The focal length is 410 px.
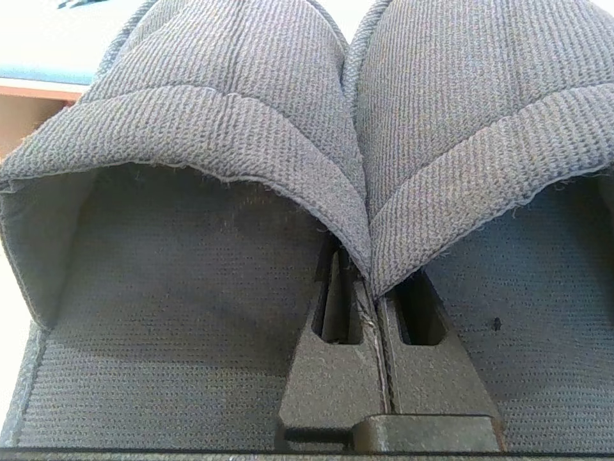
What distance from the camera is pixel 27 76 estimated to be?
0.741 meters

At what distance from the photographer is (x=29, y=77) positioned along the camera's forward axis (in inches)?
29.24

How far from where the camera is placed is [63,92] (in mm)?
738

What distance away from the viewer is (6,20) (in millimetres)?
718

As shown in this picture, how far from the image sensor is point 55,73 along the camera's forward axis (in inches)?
29.01

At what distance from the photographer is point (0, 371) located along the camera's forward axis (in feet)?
2.575
